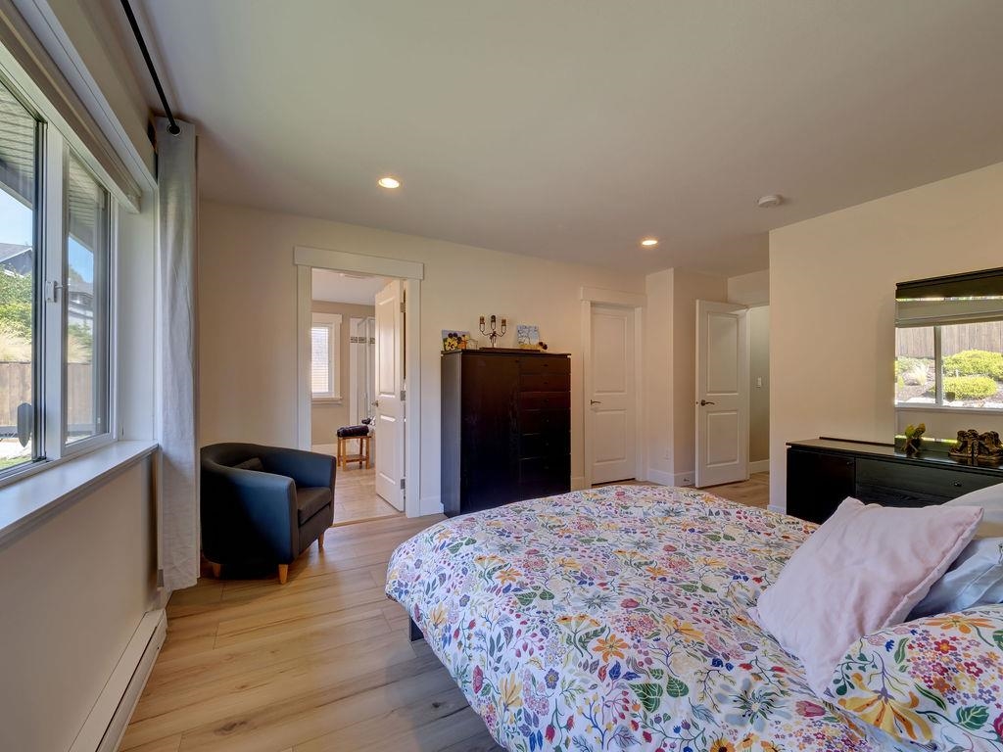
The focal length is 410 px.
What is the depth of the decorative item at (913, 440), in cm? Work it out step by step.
Opposite edges: (918, 424), (910, 456)
Real size: about 20.5 cm
Size in the image = sqrt((918 - 910)^2 + (456 - 424)^2) = 33 px
Depth = focal length * real size / size in the image = 410 * 20.5 / 33 = 254.7 cm
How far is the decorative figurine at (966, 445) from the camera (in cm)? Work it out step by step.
Opposite edges: (964, 429), (964, 460)
Real size: about 18.0 cm
Size in the image = 460 - 429 = 31 px
Depth = focal length * real size / size in the image = 410 * 18.0 / 31 = 238.1 cm
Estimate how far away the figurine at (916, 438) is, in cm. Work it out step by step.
Opposite edges: (915, 425), (915, 457)
Real size: about 19.2 cm
Size in the image = 457 - 425 = 32 px
Depth = focal length * real size / size in the image = 410 * 19.2 / 32 = 246.0 cm
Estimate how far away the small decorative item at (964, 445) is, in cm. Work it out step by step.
Opposite edges: (950, 450), (979, 450)
Real size: about 17.5 cm
Size in the image = 979 - 950 = 29 px
Depth = focal length * real size / size in the image = 410 * 17.5 / 29 = 247.4 cm
